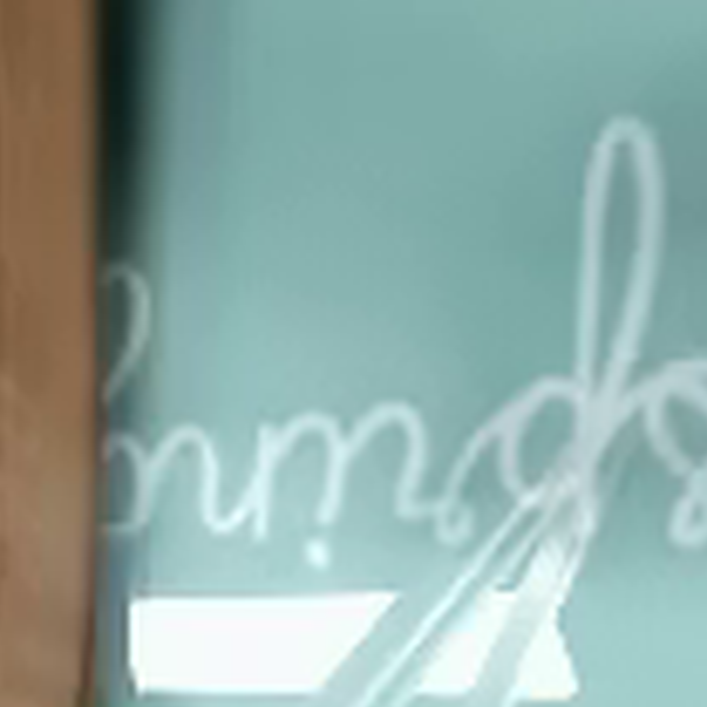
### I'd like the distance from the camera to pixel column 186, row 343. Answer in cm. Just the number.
19.8

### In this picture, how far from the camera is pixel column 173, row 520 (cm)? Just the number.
21.5

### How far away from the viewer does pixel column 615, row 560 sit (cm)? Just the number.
18.2

